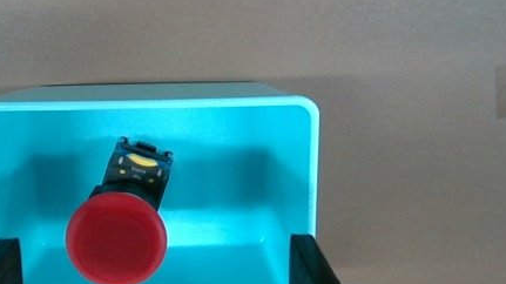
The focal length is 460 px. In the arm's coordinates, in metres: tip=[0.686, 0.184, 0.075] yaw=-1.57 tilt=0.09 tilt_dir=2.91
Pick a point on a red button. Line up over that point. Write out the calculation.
Red button: at (115, 239)
Going straight down, the gripper lands at: (159, 239)
Offset right in the picture ≈ -0.017 m
Offset up in the picture ≈ 0.000 m
Picture right, in the arm's axes = (cos(yaw), sin(yaw)) = (cos(-1.57), sin(-1.57)) = (0.001, -1.000)
Picture up, in the arm's axes = (-sin(yaw), cos(yaw)) = (1.000, 0.001)
Move = offset right × picture right + offset up × picture up = -0.017 × (0.001, -1.000) + 0.000 × (1.000, 0.001) = (0.000, 0.017) m
Goal = tip + move = (0.686, 0.184) + (0.000, 0.017) = (0.686, 0.201) m
Distance to move = √(0.000² + 0.017²) = 0.017 m
Lined up before moving (within 0.02 m)? 0.017 < 0.02, so yes
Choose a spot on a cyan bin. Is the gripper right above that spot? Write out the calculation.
Cyan bin: at (129, 103)
Going straight down, the gripper lands at: (159, 239)
Offset right in the picture ≈ -0.011 m
Offset up in the picture ≈ 0.049 m
Picture right, in the arm's axes = (cos(yaw), sin(yaw)) = (cos(-1.57), sin(-1.57)) = (0.001, -1.000)
Picture up, in the arm's axes = (-sin(yaw), cos(yaw)) = (1.000, 0.001)
Move = offset right × picture right + offset up × picture up = -0.011 × (0.001, -1.000) + 0.049 × (1.000, 0.001) = (0.049, 0.011) m
Goal = tip + move = (0.686, 0.184) + (0.049, 0.011) = (0.735, 0.195) m
Distance to move = √(0.049² + 0.011²) = 0.050 m
Lined up (within 0.02 m)? 0.050 ≥ 0.02, so no
